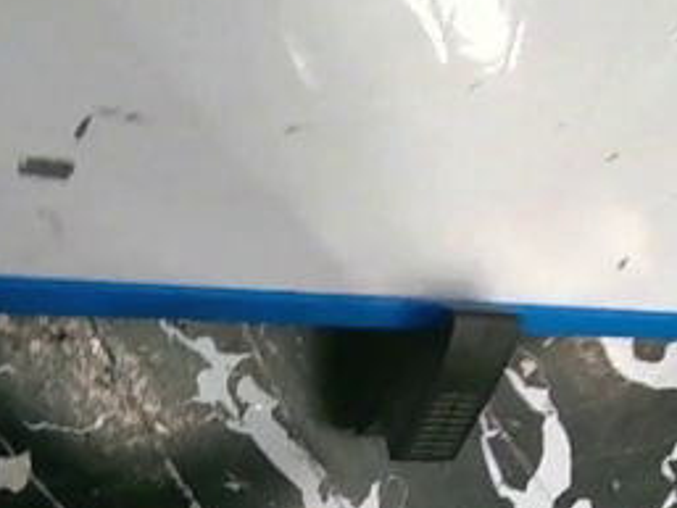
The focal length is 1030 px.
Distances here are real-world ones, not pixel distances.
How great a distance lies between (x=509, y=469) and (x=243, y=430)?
0.182ft

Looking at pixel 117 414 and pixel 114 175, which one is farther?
pixel 117 414

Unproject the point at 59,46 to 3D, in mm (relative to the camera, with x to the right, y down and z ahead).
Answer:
(-32, -23, 131)

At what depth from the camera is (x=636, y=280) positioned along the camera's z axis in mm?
174

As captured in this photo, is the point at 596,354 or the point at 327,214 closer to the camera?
the point at 327,214

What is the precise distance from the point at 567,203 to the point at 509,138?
0.65 inches

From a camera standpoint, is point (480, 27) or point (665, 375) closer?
point (480, 27)

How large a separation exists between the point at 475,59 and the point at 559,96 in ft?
0.049

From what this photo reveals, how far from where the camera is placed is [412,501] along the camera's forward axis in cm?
19.4

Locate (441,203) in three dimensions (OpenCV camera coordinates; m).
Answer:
(0.016, -0.007, 0.156)

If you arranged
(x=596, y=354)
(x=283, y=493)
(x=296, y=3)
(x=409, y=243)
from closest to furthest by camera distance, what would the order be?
(x=296, y=3), (x=409, y=243), (x=283, y=493), (x=596, y=354)

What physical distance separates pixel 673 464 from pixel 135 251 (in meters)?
0.131

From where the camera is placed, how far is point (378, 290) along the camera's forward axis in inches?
6.37

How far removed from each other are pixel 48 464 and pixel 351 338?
56mm

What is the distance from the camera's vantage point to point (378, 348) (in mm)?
194

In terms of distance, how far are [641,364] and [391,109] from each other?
0.101 meters

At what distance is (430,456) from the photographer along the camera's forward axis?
0.173m

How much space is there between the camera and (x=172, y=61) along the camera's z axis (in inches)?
5.33

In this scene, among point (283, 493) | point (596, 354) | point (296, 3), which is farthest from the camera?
point (596, 354)

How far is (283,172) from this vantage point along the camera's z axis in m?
0.147

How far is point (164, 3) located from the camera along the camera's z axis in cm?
13.1

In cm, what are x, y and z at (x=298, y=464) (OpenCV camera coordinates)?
(-0.7, 3.8, 18.7)

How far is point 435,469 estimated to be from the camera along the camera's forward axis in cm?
19.7
